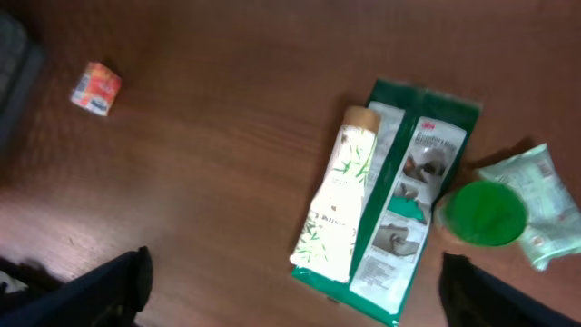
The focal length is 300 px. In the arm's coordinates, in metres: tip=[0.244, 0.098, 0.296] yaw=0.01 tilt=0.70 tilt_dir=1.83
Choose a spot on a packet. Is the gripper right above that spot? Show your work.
Packet: pixel (549, 241)
Where the gripper would land: (334, 245)
Gap right in the image ≈ 0.228 m
Gap up in the image ≈ 0.008 m
Image right, in the arm's axes = (cos(yaw), sin(yaw)) = (cos(0.01), sin(0.01)) = (1.000, 0.010)
Image up, in the arm's axes = (-sin(yaw), cos(yaw)) = (-0.010, 1.000)
Move = gap right * image right + gap up * image up = 0.228 * (1.000, 0.010) + 0.008 * (-0.010, 1.000) = (0.228, 0.010) m
Target = tip + move = (0.244, 0.098) + (0.228, 0.010) = (0.472, 0.108) m
Length of the move = sqrt(0.228^2 + 0.010^2) = 0.228 m
Lined up (within 0.02 m)? 0.228 >= 0.02, so no
